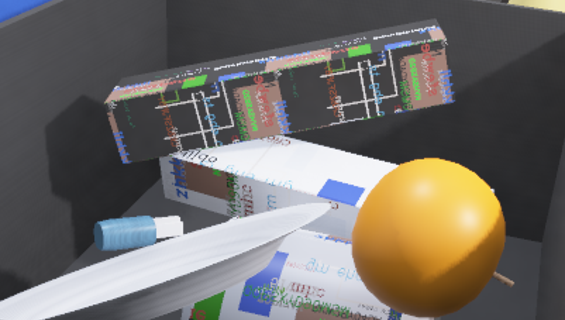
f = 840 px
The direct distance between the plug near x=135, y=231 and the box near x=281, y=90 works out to 107 mm.
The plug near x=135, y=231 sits 416 mm from the camera.
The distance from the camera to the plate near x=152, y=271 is 398 mm.
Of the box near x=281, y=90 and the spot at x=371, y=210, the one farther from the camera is the box near x=281, y=90.
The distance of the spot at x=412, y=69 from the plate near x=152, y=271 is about 171 mm.
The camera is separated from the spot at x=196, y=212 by 610 mm.
